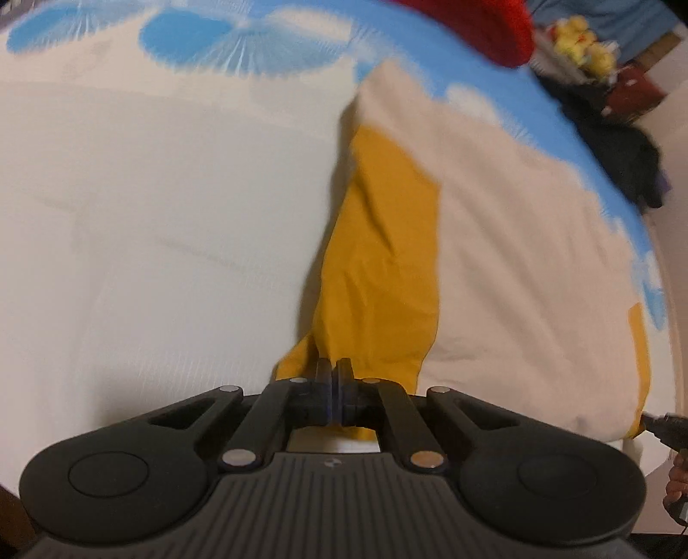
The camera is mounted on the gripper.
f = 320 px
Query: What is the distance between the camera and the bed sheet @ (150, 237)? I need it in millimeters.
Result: 190 millimeters
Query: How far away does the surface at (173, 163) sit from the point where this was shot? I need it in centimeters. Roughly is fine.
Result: 21 centimeters
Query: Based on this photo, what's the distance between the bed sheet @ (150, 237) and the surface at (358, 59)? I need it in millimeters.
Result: 368 millimeters
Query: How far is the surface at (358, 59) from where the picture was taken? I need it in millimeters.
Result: 362 millimeters
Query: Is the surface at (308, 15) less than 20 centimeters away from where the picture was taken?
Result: no
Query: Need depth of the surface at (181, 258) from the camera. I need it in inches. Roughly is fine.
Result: 8 inches
